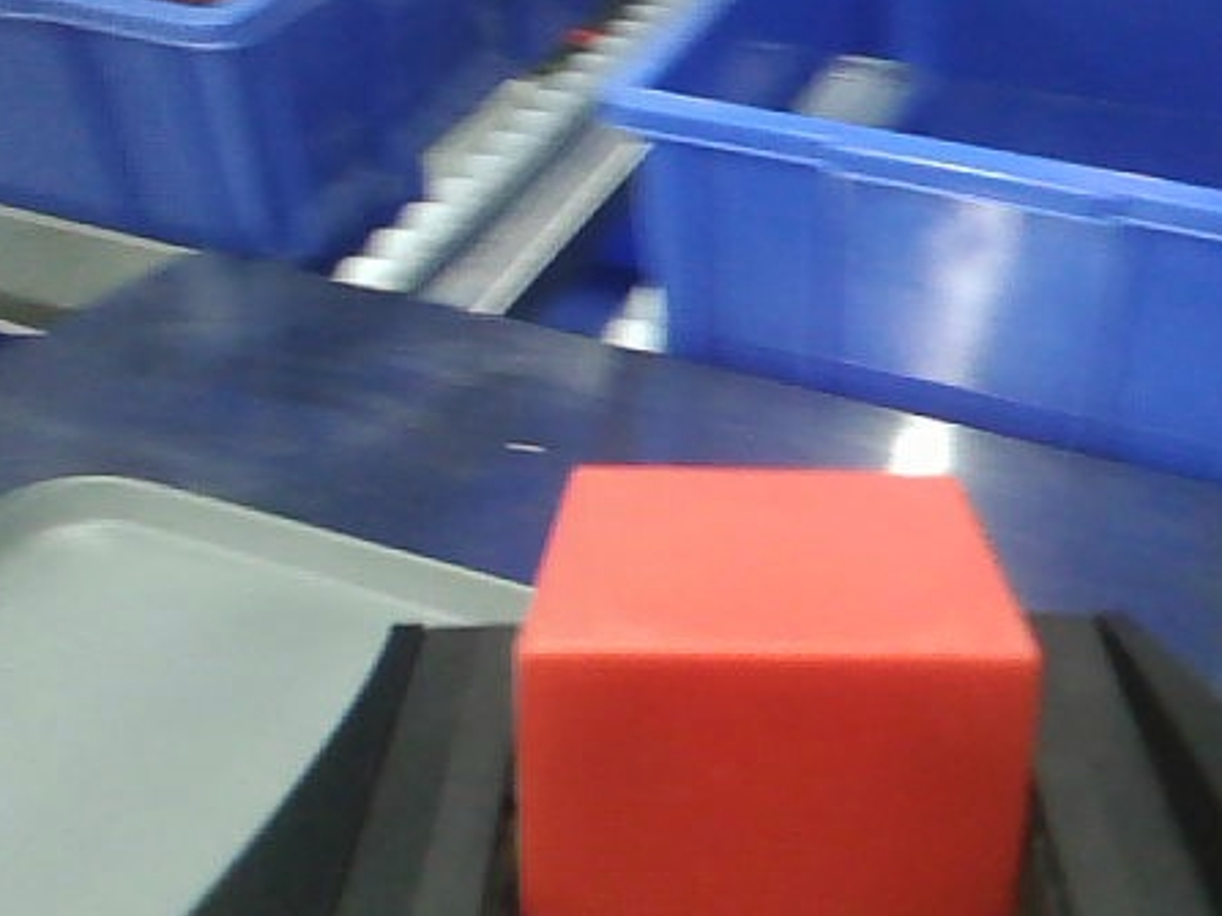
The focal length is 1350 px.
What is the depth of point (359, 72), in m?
0.767
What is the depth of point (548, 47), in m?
0.973
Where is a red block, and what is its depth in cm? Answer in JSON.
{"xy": [769, 788], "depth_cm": 8.8}
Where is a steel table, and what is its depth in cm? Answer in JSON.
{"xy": [293, 381], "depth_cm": 64.0}
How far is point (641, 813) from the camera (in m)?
0.088
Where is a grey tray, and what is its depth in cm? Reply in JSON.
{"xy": [75, 693], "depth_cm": 46.2}
